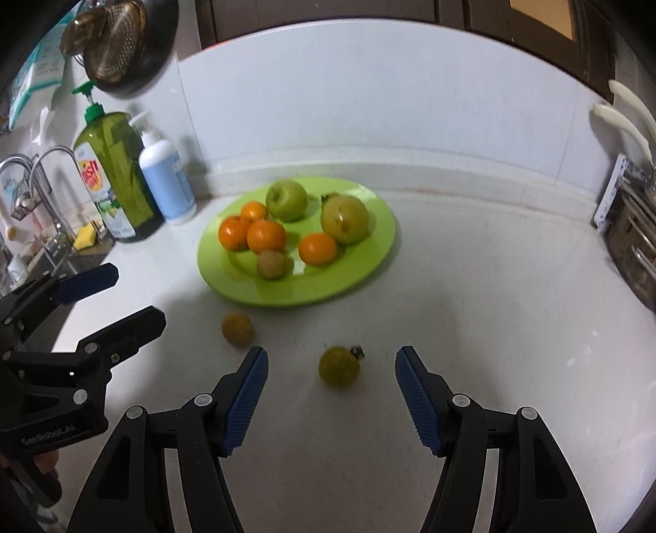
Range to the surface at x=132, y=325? Approx. 9.4 cm.
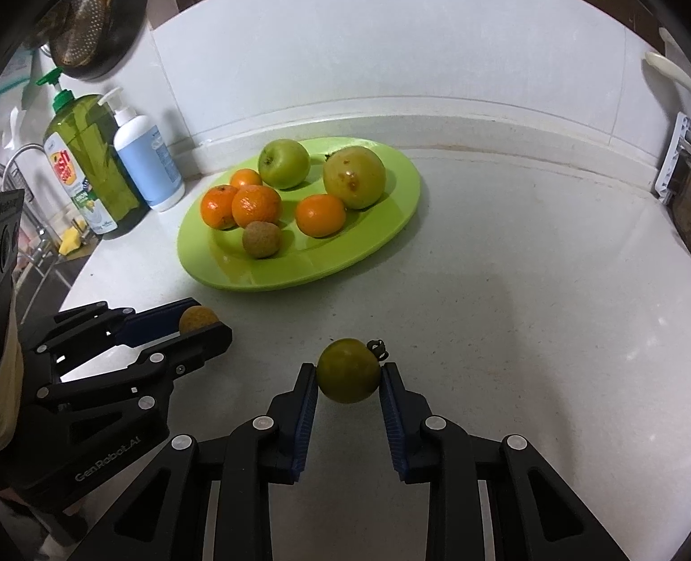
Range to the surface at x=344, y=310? Approx. 16.7 cm.
